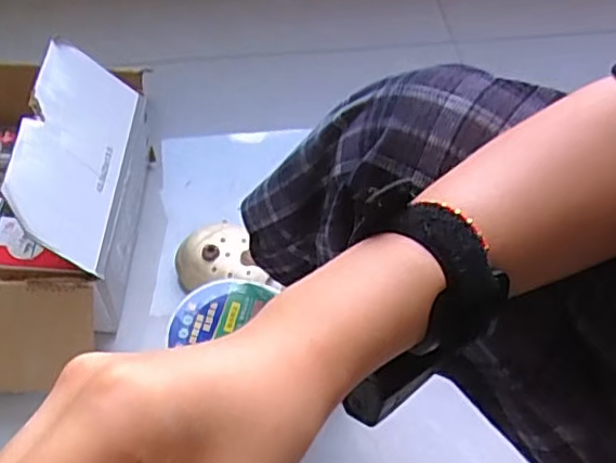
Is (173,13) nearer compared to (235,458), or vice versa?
(235,458)

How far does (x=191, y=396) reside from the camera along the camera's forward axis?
16.8 centimetres

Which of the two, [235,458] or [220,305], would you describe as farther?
[220,305]

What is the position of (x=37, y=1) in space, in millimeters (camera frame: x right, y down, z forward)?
(-531, -450, 1238)

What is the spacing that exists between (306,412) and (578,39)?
1036 mm

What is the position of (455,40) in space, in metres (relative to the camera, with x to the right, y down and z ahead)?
(0.229, -0.298, 1.044)

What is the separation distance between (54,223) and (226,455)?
18.93 inches

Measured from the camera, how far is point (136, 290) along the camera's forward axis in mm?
837

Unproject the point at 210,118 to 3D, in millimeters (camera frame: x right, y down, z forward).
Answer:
(-181, -208, 1186)

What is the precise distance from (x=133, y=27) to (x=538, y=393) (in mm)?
1161

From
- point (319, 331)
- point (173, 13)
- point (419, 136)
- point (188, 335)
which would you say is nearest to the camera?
point (319, 331)

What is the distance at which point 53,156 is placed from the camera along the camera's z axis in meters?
0.62

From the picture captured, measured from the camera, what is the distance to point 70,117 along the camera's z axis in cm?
64.9

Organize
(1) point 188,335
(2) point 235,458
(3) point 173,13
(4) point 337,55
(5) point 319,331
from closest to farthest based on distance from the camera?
1. (2) point 235,458
2. (5) point 319,331
3. (1) point 188,335
4. (4) point 337,55
5. (3) point 173,13

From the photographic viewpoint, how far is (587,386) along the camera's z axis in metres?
0.33

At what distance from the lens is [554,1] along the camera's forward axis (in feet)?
3.30

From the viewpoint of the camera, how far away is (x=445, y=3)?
1016mm

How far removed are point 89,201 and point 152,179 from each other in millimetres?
229

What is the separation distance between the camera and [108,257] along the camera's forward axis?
2.175 feet

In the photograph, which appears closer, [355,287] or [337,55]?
[355,287]

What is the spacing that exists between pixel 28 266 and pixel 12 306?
9.4cm

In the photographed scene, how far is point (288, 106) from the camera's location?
1.16m

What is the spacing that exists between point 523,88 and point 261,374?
0.748 ft
